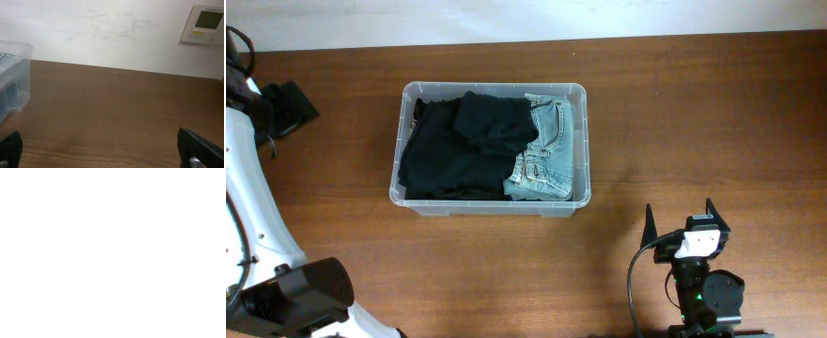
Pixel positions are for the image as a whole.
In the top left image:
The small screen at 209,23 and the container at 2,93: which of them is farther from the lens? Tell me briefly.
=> The more distant is the small screen.
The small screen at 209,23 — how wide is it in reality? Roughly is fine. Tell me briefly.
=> About 0.05 m.
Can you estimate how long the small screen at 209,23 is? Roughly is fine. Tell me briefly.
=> About 0.08 m, I think.
